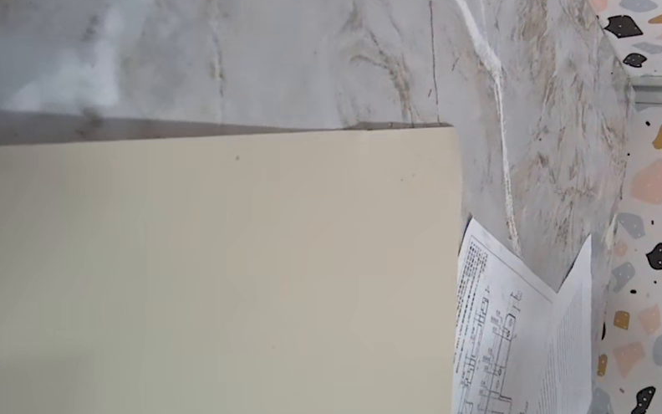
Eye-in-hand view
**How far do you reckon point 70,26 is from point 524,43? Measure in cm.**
29.0 cm

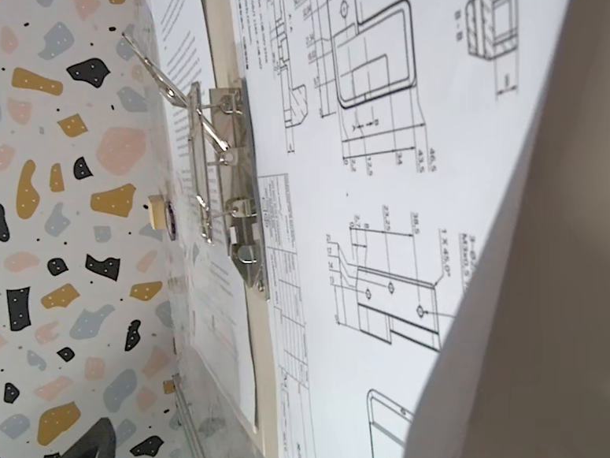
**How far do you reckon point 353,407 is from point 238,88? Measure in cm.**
15.2 cm

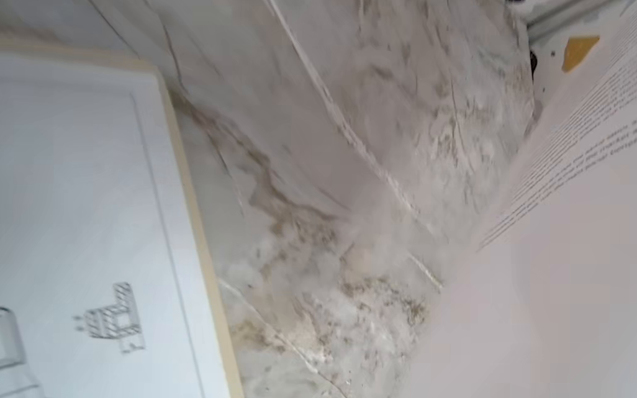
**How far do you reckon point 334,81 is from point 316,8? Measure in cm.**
4.6 cm

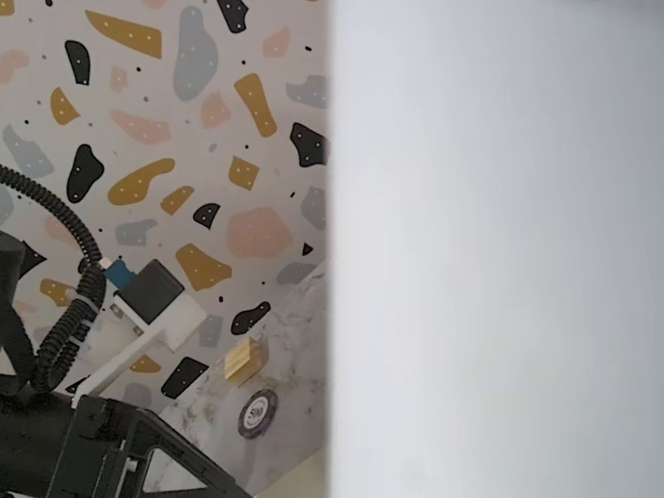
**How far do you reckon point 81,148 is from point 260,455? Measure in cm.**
29.2 cm

